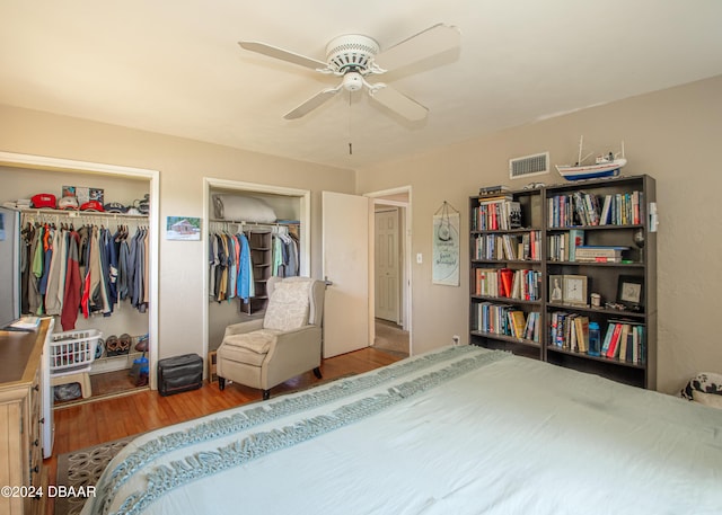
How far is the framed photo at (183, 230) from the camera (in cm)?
332.2
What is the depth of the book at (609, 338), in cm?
238.7
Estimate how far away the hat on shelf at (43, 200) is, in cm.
316.0
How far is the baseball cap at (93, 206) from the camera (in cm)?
335.0
